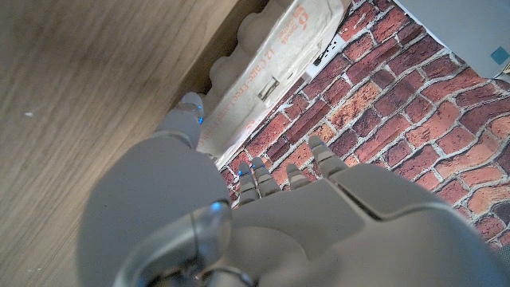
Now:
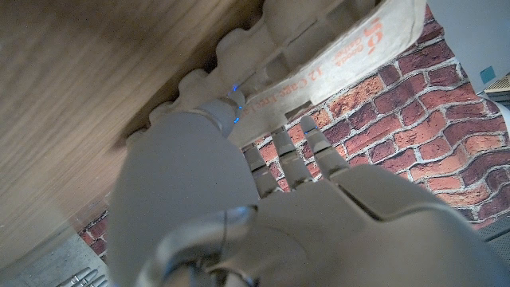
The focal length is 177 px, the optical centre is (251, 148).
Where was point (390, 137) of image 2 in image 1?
[402, 137]
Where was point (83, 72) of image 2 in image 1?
[86, 123]
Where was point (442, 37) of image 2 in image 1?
[425, 34]
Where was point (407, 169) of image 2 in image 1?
[432, 167]
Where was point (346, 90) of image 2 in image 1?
[343, 101]
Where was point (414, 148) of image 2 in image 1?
[432, 144]
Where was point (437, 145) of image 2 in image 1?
[457, 136]
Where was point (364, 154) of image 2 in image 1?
[379, 160]
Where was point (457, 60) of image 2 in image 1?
[449, 50]
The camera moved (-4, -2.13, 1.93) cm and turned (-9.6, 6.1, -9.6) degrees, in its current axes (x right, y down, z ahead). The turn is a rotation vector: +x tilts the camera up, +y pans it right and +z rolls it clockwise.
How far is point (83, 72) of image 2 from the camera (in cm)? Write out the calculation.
Match in image 1: (86, 123)
Lens distortion: small, but non-square pixels can throw off triangulation
Depth ≈ 8.8 cm
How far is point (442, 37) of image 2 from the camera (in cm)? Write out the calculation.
Match in image 1: (425, 34)
Lens distortion: small, but non-square pixels can throw off triangulation
Depth ≈ 53.3 cm
